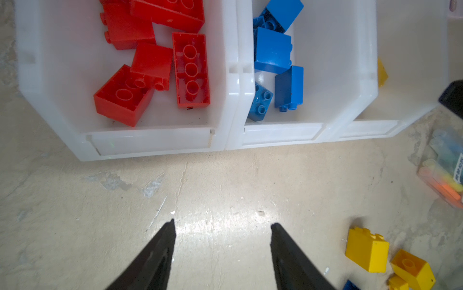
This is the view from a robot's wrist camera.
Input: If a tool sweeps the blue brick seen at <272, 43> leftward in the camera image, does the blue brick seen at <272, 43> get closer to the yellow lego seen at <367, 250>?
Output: No.
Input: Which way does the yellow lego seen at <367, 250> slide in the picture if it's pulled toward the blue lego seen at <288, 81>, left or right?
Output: Left.
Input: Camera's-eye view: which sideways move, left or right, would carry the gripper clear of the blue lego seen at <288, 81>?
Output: Left.
